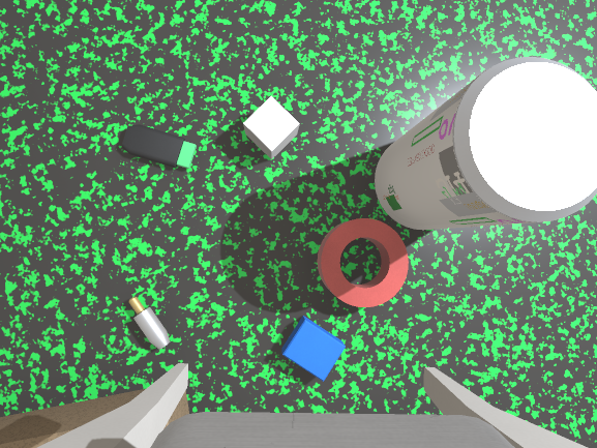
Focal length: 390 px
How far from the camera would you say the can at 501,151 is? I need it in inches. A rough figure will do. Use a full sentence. The estimated depth of the can at 501,151 from the camera is 6 in.
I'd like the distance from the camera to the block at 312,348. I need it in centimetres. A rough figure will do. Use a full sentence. The distance between the lens and the block at 312,348 is 24 cm.
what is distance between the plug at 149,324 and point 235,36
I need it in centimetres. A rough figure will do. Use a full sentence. The vector from the plug at 149,324 to point 235,36 has a length of 20 cm.
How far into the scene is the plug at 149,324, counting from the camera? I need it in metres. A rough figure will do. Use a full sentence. In this image, the depth of the plug at 149,324 is roughly 0.24 m.
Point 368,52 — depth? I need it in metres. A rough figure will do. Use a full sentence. Point 368,52 is at a depth of 0.27 m.
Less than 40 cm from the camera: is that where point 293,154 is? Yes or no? yes
